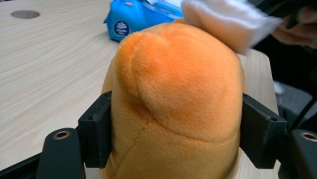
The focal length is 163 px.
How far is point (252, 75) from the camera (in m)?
0.32
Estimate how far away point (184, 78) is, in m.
0.06
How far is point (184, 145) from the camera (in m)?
0.06
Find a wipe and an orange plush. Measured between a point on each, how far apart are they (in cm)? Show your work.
Wipe: pixel (227, 19), depth ~ 8.8 cm
Orange plush: pixel (176, 108), depth ~ 6.2 cm
Offset in the image plane ~ 5.5 cm
Depth offset = 8.8 - 6.2 = 2.6 cm
Total distance = sqrt(offset in the image plane**2 + depth offset**2) = sqrt(5.5**2 + 2.6**2) = 6.1 cm
